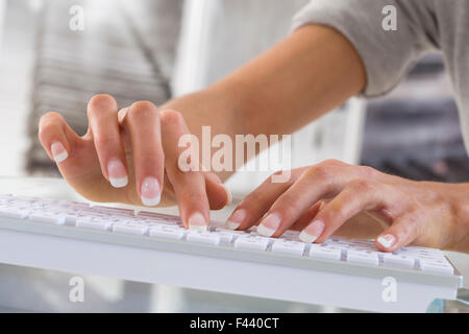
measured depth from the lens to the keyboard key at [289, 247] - 14 inches
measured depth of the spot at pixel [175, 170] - 19 inches
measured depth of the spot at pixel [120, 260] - 14 inches
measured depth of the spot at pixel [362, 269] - 14 inches
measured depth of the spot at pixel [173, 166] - 19 inches
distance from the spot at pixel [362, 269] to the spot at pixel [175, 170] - 6 inches
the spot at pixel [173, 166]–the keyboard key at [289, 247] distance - 5 inches
